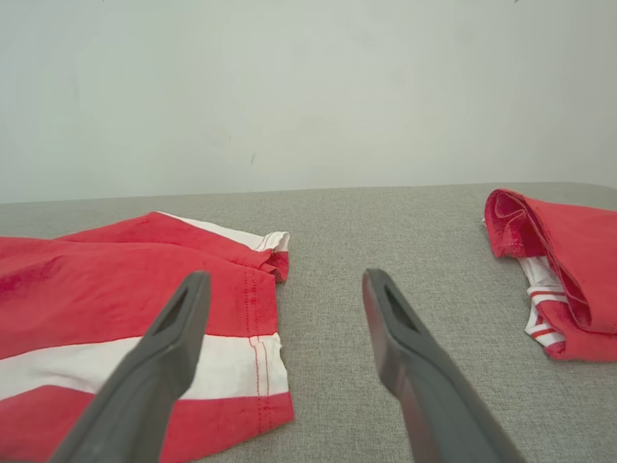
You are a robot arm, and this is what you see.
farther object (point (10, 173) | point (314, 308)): Point (10, 173).
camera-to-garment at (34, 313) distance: 224mm.
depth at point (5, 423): 165mm.
